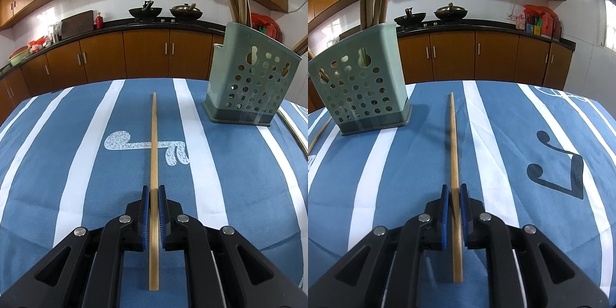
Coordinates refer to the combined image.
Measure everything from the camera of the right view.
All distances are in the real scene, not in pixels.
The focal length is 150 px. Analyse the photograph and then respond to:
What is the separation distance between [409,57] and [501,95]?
3.781 ft

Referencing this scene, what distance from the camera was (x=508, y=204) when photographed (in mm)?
125

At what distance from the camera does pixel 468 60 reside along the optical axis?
1.109 metres

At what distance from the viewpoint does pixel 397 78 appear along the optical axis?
6.11 inches

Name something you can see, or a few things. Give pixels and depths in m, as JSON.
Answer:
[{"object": "green perforated holder", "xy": [359, 94], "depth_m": 0.144}]

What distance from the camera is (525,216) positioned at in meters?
0.116

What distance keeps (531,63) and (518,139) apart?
147.6cm

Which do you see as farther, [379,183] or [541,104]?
[541,104]

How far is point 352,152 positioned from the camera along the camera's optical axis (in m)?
0.163

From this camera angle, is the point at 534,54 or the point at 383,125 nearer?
the point at 383,125

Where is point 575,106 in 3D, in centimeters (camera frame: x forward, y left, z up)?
(27.1, -28.9, 12.0)

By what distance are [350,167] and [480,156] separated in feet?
0.541

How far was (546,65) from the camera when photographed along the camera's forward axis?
1.152m

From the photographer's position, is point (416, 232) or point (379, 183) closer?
point (416, 232)

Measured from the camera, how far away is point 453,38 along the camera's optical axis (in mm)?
931

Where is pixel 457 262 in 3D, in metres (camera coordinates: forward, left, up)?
(0.088, 0.002, -0.082)

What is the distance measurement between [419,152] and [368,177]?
0.067 metres

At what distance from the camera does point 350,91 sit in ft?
0.441
